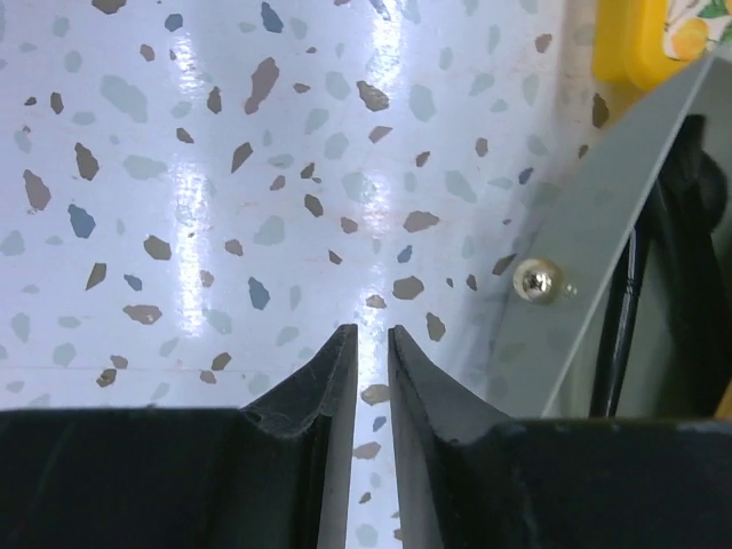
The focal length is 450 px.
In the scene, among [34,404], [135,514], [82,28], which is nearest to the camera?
[135,514]

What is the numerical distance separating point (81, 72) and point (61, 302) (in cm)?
12.5

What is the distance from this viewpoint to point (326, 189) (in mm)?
256

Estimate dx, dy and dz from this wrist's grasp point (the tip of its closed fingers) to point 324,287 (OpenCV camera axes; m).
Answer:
(-0.029, -0.014, 0.118)

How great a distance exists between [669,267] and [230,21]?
0.883 ft

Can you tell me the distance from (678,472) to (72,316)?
297 mm

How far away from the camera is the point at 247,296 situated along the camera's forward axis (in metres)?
0.264

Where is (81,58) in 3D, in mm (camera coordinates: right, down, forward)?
(-151, -114, 228)

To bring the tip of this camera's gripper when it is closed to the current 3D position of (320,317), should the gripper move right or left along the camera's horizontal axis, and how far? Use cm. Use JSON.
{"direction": "left", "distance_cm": 3.1}

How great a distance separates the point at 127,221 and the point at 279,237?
84 mm

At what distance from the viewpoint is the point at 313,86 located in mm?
243

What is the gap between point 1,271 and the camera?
0.806ft

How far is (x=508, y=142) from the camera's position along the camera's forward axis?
0.858ft

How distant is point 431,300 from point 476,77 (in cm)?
13.1

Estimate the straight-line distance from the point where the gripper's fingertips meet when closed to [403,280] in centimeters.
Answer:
12.6

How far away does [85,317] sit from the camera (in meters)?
0.256

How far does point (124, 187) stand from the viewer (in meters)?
0.243

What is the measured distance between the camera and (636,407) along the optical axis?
0.887ft

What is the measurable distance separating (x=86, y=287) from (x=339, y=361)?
0.700 ft

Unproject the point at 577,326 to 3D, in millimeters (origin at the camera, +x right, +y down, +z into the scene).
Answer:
(86, 19, 190)

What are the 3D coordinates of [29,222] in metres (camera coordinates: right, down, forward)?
(-0.188, -0.032, 0.242)

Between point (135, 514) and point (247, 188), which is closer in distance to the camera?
point (135, 514)

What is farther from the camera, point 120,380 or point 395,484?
point 395,484

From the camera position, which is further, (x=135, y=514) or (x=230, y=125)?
(x=230, y=125)

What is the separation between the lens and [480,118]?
10.11 inches

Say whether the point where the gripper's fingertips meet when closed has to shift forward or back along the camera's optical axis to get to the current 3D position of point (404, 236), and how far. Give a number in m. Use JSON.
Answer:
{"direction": "forward", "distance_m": 0.117}

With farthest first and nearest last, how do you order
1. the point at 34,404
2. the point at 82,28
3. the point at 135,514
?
the point at 34,404
the point at 82,28
the point at 135,514
